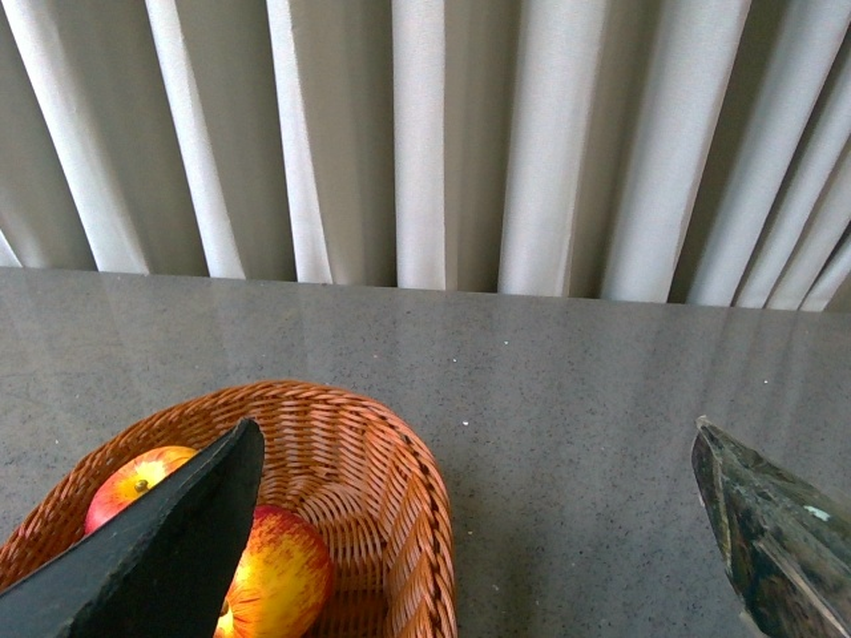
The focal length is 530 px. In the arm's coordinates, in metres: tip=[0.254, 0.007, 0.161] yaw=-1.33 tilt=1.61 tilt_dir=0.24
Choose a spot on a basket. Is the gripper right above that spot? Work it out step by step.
Basket: pixel (347, 465)
Where the gripper would land: below the image
Error right in the image ≈ -0.059 m
Error up in the image ≈ 0.215 m
Image right, in the arm's axes = (cos(yaw), sin(yaw)) = (cos(-1.33), sin(-1.33)) = (0.238, -0.971)
Image up, in the arm's axes = (-sin(yaw), cos(yaw)) = (0.971, 0.238)
Move = error right * image right + error up * image up = -0.059 * (0.238, -0.971) + 0.215 * (0.971, 0.238) = (0.195, 0.108) m
Target = tip + move = (0.254, 0.007) + (0.195, 0.108) = (0.449, 0.115) m
Distance to move = sqrt(0.195^2 + 0.108^2) = 0.223 m
Lined up (within 0.02 m)? 0.223 >= 0.02, so no
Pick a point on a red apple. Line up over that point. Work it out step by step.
Red apple: pixel (152, 465)
Where the gripper would land: below the image
Error right in the image ≈ -0.169 m
Error up in the image ≈ 0.162 m
Image right, in the arm's axes = (cos(yaw), sin(yaw)) = (cos(-1.33), sin(-1.33)) = (0.238, -0.971)
Image up, in the arm's axes = (-sin(yaw), cos(yaw)) = (0.971, 0.238)
Move = error right * image right + error up * image up = -0.169 * (0.238, -0.971) + 0.162 * (0.971, 0.238) = (0.117, 0.203) m
Target = tip + move = (0.254, 0.007) + (0.117, 0.203) = (0.371, 0.210) m
Distance to move = sqrt(0.117^2 + 0.203^2) = 0.234 m
Lined up to begin with (within 0.02 m)? 0.234 >= 0.02, so no
